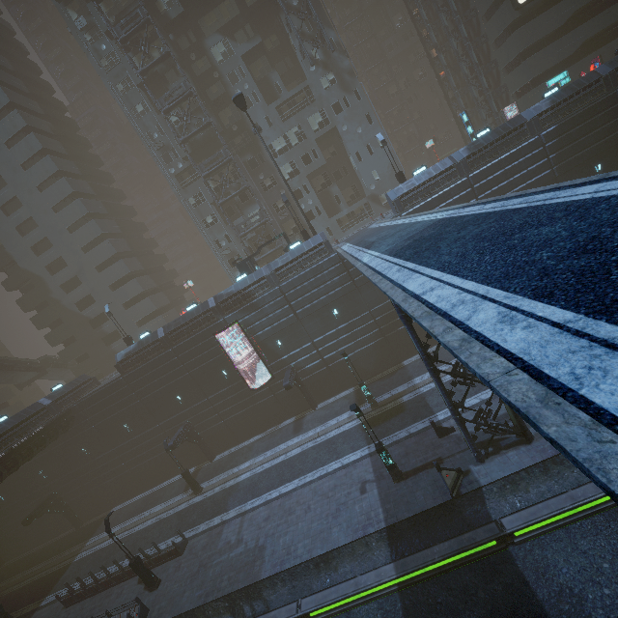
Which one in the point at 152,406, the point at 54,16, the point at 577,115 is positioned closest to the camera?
the point at 577,115

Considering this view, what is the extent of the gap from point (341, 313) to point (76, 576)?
103ft

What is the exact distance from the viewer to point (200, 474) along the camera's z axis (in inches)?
1193

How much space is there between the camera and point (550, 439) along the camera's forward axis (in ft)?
6.75

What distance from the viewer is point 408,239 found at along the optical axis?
11836 mm

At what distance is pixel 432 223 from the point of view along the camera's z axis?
1239 centimetres

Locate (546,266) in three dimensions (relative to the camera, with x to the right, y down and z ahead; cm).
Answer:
(319, -57, 416)

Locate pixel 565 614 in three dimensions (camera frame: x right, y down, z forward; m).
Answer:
(8.71, 10.39, 10.50)

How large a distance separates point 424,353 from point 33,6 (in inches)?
3995

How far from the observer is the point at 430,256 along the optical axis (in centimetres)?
793

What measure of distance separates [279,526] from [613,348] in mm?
21670

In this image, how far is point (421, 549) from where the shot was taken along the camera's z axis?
14.0 meters

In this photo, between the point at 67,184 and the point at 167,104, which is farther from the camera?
the point at 67,184

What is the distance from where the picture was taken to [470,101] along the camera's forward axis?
44406 millimetres

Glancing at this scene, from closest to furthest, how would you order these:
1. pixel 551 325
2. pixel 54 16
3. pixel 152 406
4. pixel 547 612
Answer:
pixel 551 325 → pixel 547 612 → pixel 152 406 → pixel 54 16

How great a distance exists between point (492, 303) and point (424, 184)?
25148 mm

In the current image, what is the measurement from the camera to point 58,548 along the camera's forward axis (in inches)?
1270

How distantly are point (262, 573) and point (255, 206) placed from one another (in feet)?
114

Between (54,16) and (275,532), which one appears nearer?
(275,532)

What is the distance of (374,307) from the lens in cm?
2797

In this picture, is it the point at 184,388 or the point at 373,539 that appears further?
the point at 184,388

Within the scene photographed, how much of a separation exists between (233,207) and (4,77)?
32165mm

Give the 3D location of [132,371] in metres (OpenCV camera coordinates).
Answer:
(-17.12, 6.05, 30.02)
